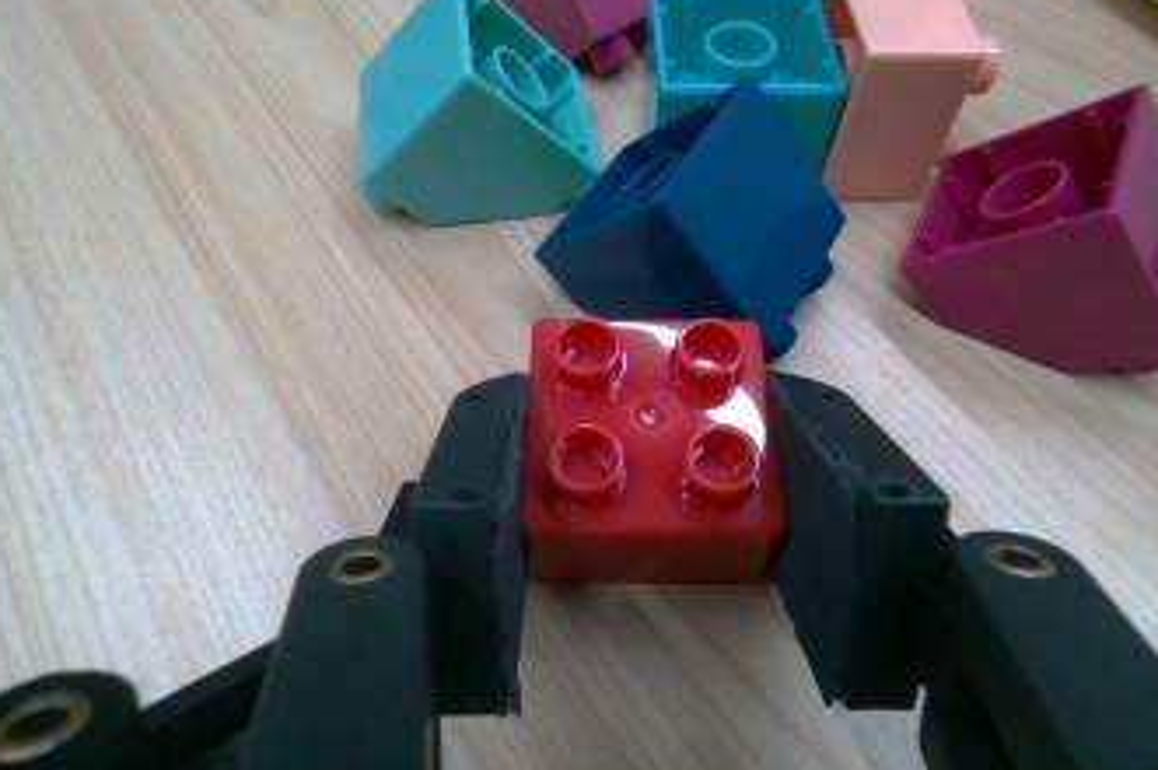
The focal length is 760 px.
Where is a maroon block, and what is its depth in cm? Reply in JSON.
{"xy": [1054, 246], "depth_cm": 10.6}
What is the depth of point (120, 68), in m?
0.164
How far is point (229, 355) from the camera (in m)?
0.124
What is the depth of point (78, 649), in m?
0.099
